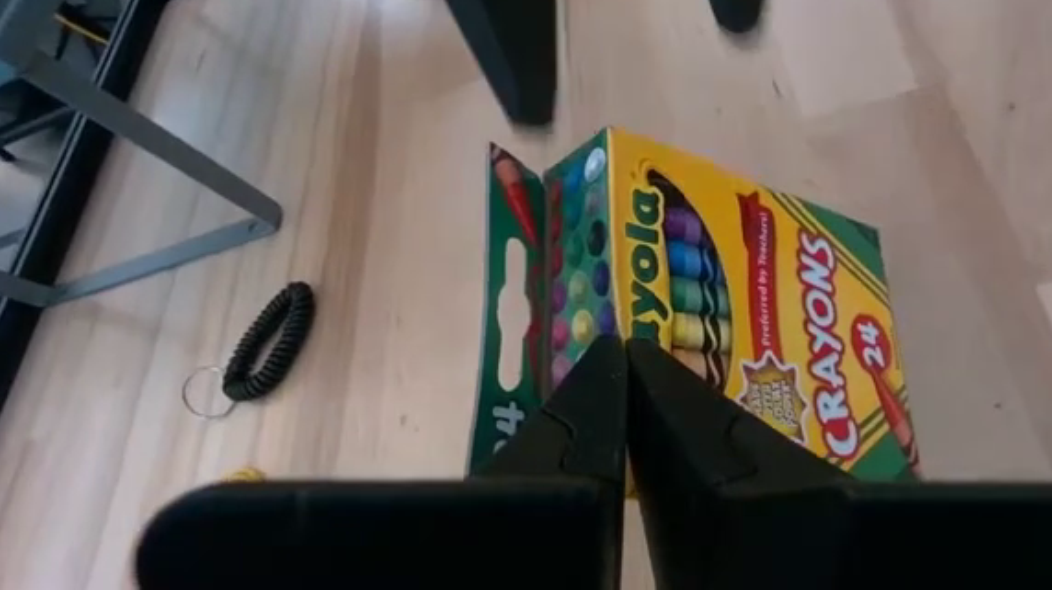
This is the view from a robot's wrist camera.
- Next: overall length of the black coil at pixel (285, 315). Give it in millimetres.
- ~61 mm.
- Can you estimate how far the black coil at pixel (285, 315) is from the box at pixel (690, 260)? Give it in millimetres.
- ~236 mm.
